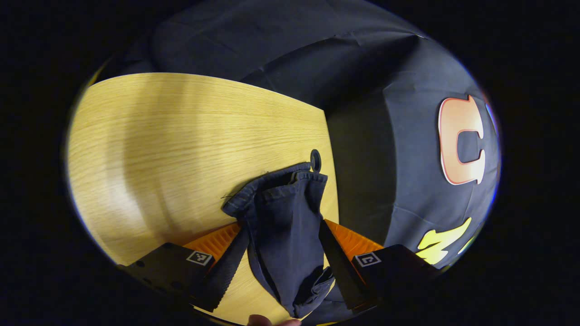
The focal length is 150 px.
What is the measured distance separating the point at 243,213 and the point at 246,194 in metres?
0.02

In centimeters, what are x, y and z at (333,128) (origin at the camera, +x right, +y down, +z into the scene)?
(12.3, -12.1, 38.7)

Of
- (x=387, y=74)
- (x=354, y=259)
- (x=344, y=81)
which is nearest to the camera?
(x=354, y=259)

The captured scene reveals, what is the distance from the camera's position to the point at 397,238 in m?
0.30

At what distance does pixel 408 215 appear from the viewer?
0.28 m

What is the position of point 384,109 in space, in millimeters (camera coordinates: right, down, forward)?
(221, -149, 264)

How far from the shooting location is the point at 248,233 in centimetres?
12.6

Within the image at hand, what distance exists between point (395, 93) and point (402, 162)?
0.622 ft

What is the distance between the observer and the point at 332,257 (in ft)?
0.29

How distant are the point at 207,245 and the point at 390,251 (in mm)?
128

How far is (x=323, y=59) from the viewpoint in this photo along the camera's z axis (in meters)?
0.30

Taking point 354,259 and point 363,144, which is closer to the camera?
point 354,259

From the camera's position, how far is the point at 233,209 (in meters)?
0.13

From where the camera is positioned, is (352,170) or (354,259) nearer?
(354,259)

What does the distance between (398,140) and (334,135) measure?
183 millimetres

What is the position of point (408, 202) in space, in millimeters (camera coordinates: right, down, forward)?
(313, 111, 279)

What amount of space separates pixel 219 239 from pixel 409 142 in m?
0.40

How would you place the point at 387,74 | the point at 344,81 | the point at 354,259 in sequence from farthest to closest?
the point at 344,81
the point at 387,74
the point at 354,259

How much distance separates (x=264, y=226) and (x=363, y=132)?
0.33m

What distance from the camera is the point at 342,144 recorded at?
376 mm

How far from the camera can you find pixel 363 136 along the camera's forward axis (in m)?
0.33

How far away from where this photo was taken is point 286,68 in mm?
355

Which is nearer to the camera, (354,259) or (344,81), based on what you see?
(354,259)
